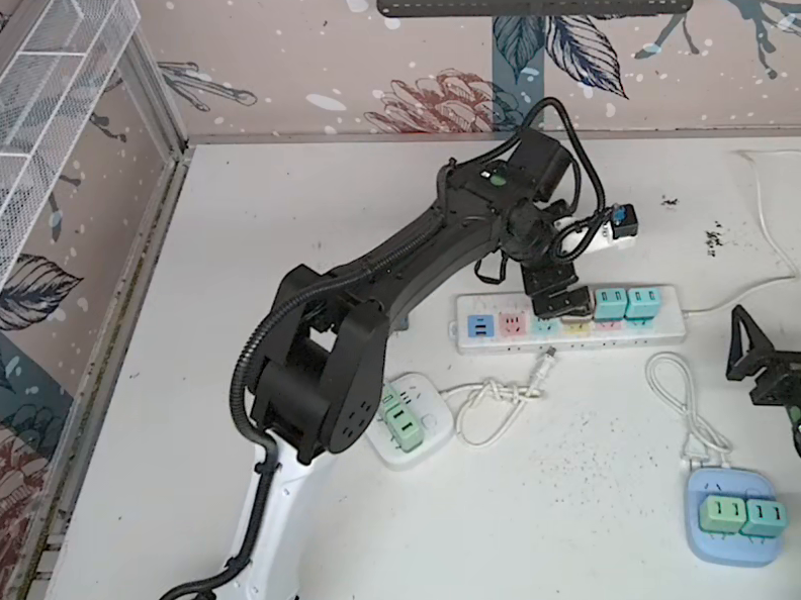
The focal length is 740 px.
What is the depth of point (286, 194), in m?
1.180
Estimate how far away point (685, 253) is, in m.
1.084
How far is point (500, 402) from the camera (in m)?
0.921
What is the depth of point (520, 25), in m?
1.126
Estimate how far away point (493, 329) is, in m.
0.967
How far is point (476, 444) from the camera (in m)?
0.899
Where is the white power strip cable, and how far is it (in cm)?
(753, 251), 108.3 cm
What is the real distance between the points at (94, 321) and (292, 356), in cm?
65.0
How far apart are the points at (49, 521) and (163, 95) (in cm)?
64.4
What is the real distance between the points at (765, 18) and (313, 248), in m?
0.768
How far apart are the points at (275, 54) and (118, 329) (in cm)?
47.0
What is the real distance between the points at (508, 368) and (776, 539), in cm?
36.2
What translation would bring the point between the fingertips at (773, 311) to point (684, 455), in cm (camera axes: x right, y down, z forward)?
-8.4, 18.2, 6.0
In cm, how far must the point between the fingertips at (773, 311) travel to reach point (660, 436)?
21.5
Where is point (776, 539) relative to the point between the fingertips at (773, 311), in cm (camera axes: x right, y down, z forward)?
-0.6, 24.5, -2.3
